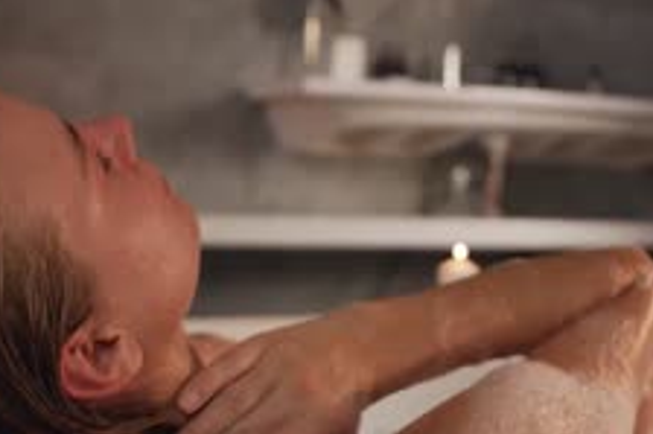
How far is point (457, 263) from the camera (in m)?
2.344
